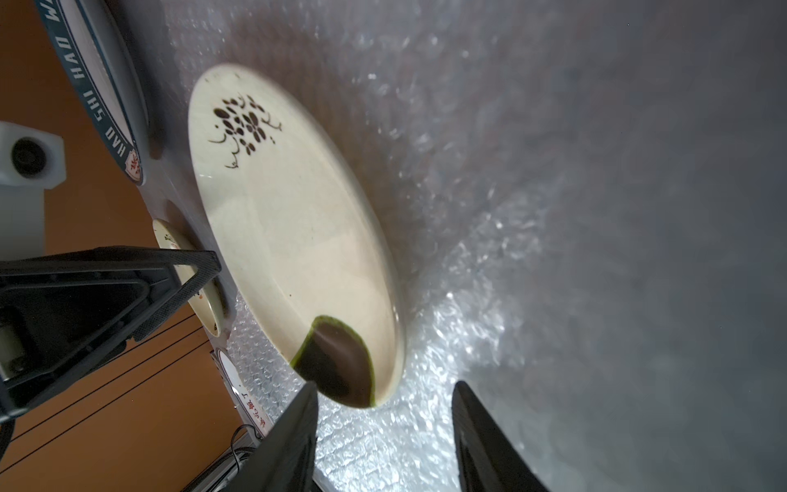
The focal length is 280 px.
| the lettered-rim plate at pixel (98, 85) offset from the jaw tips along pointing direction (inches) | 10.6 |
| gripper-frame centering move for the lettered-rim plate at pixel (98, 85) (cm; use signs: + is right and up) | (-31.2, 9.6) |
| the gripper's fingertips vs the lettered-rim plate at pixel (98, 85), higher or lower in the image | lower |
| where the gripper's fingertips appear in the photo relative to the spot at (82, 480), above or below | above |
